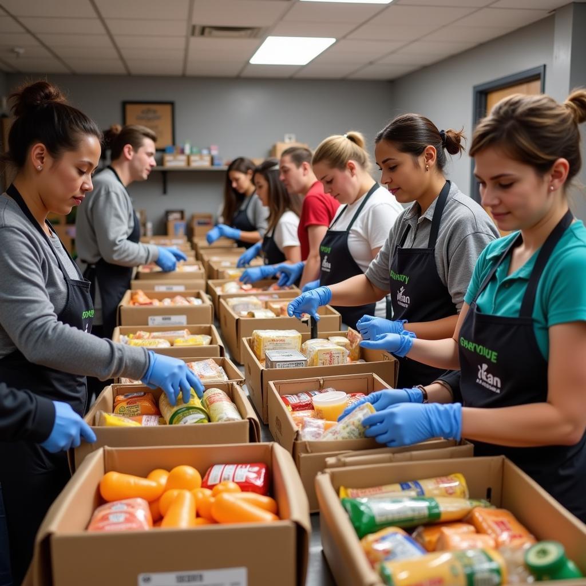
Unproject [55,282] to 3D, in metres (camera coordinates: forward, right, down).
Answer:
(1.51, -0.59, -0.02)

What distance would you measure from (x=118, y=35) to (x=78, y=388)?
5089mm

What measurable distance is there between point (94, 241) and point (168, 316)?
909 millimetres

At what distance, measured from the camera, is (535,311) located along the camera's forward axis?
1.21 metres

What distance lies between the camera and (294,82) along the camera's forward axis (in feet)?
27.8

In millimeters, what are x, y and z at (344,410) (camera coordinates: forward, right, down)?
(1509, 128, 294)

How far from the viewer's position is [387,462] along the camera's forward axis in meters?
1.24

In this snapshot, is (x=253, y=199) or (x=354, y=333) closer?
(x=354, y=333)

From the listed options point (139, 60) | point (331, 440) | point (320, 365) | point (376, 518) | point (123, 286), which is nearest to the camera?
point (376, 518)

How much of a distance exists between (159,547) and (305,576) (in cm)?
24

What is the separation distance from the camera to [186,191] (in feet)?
28.0

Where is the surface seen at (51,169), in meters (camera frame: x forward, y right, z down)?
(1.53, -0.61, -0.31)

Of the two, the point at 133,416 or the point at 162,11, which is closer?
the point at 133,416

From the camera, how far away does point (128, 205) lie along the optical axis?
136 inches

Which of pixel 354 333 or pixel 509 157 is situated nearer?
pixel 509 157

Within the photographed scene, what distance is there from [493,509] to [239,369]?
143 cm

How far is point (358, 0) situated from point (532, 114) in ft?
12.9

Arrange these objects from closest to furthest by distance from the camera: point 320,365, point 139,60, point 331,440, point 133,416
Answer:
point 331,440, point 133,416, point 320,365, point 139,60

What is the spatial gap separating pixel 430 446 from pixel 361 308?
5.55 feet

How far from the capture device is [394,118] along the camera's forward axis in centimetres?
208

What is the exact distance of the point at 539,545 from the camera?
0.96 metres

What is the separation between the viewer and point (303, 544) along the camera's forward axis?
0.96m

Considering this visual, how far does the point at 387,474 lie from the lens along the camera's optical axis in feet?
3.90
